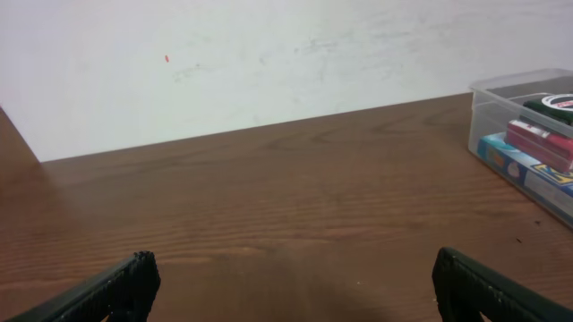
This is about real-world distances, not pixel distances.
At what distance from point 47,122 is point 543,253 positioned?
2.726ft

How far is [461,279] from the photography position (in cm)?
7.9

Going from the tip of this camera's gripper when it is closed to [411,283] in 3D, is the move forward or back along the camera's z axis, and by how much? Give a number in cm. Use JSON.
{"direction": "forward", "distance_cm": 17.3}

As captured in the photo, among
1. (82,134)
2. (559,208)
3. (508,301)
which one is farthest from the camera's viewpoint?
(82,134)

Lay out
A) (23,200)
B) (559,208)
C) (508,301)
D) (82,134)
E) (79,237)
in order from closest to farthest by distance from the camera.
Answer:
(508,301) < (559,208) < (79,237) < (23,200) < (82,134)

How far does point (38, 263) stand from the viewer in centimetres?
36.9

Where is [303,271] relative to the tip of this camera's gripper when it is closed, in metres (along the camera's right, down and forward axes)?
(0.017, 0.079, 0.202)

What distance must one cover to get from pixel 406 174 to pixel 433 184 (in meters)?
0.039

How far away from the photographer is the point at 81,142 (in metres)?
0.627

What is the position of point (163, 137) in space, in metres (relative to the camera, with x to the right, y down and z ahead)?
(-0.271, -0.052, 0.629)

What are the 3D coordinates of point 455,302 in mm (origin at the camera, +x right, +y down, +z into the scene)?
(48, 41, 83)

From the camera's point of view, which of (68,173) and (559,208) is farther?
(68,173)

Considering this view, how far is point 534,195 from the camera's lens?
328mm

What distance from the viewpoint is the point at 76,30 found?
511 millimetres

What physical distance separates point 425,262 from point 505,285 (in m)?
0.243

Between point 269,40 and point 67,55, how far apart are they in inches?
14.74

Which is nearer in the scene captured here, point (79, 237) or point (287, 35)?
point (79, 237)

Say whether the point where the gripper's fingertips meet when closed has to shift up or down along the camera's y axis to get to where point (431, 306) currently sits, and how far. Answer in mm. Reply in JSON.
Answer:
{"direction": "down", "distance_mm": 91}

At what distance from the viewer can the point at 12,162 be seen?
59.7 centimetres

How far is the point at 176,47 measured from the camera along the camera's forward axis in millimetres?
532

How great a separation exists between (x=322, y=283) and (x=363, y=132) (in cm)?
32.2

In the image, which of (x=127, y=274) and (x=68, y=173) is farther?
(x=68, y=173)

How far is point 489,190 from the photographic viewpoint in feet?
1.166

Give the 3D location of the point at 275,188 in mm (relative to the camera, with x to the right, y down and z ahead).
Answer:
(-19, 40, 431)

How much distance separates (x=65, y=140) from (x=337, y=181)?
0.592 m

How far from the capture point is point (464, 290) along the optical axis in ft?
0.257

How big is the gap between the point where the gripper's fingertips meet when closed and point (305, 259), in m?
0.228
